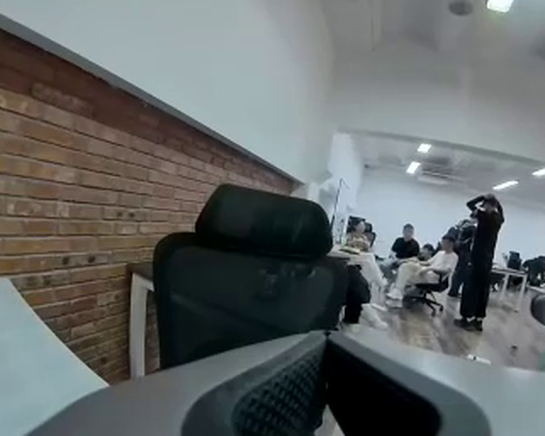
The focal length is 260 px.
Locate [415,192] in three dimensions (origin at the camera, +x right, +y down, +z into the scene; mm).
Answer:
(2817, -509, 4556)

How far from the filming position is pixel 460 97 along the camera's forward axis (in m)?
2.047

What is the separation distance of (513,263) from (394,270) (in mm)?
2863

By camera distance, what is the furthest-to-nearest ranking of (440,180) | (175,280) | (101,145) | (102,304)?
(440,180) > (102,304) > (101,145) > (175,280)

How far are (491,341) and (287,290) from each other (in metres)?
3.113

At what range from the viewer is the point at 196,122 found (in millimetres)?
1121

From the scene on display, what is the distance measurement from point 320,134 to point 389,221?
2.952 metres

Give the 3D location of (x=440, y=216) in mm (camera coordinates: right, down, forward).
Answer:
(3304, -22, 4375)

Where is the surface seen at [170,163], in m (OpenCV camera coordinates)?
(-0.483, -0.252, 1.181)

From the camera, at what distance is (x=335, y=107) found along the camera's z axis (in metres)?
2.581

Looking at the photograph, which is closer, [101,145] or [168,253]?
[168,253]

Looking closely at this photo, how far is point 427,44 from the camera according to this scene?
216.9 centimetres

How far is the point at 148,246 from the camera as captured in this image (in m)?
1.155

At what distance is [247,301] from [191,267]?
0.161 meters

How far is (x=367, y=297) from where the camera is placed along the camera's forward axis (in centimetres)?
189.5

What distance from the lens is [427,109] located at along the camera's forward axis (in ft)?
7.201

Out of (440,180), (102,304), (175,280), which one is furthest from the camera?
(440,180)

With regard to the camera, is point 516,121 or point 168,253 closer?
point 168,253

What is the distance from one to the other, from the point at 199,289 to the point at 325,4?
2.603 meters

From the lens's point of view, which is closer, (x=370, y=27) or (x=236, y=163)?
(x=236, y=163)

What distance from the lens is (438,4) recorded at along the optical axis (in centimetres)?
158.0

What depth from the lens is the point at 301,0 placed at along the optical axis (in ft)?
5.262

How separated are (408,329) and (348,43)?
3.327 m
